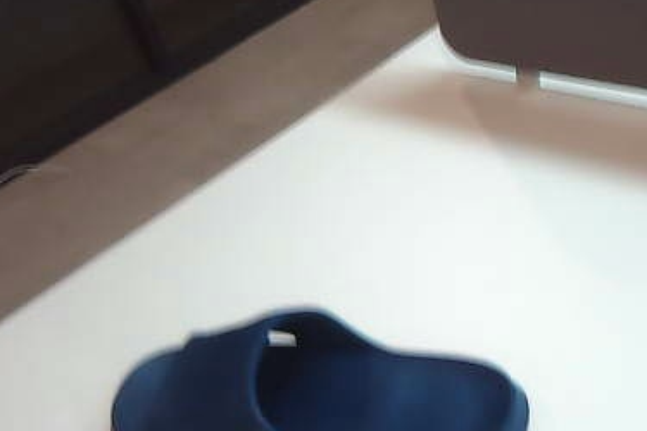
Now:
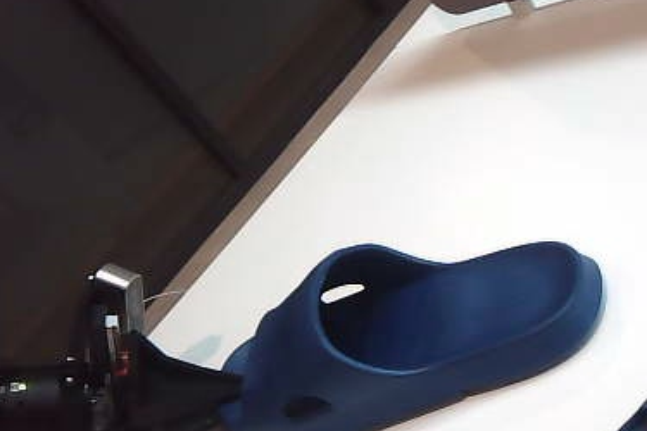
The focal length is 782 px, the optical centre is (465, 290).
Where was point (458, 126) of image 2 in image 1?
[439, 183]
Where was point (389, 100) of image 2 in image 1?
[370, 119]
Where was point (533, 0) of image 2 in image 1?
[540, 79]
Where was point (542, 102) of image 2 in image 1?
[528, 195]
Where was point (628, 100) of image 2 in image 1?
[611, 233]
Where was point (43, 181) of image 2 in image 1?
out of view
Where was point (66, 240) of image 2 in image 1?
out of view
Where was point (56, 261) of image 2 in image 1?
out of view
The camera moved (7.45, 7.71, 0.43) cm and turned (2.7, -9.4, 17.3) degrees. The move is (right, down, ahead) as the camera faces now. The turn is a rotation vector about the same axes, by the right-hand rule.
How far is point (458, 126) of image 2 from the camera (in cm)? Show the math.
Same point in image 1: (439, 183)
Lens distortion: small
Corrected for the turn = (439, 183) rotated by (-2.7, 9.4, -17.3) degrees = (540, 213)
Parallax in y = 213 − 126 = 87 px
Pixels from centre = 213 − 290 = -77 px
Depth = (focal length × move down − pixels from centre × move ahead) ÷ parallax = (782 × 7.71 − (-77) × 0.43) ÷ 87 = (6029.22 − (-33.11)) ÷ 87 = 6062.33 ÷ 87 = 69.7 cm
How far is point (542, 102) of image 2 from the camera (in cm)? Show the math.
Same point in image 1: (528, 195)
Lens distortion: small
Corrected for the turn = (528, 195) rotated by (-2.7, 9.4, -17.3) degrees = (631, 196)
Parallax in y = 196 − 102 = 94 px
Pixels from centre = 196 − 290 = -94 px
Depth = (focal length × move down − pixels from centre × move ahead) ÷ parallax = (782 × 7.71 − (-94) × 0.43) ÷ 94 = (6029.22 − (-40.42)) ÷ 94 = 6069.64 ÷ 94 = 64.6 cm
